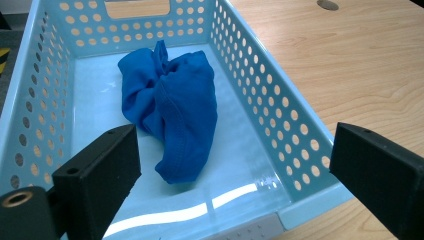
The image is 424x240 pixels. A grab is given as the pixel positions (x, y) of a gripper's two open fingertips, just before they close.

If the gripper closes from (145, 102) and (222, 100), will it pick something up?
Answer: Yes

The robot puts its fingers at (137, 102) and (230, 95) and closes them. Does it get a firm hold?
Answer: Yes

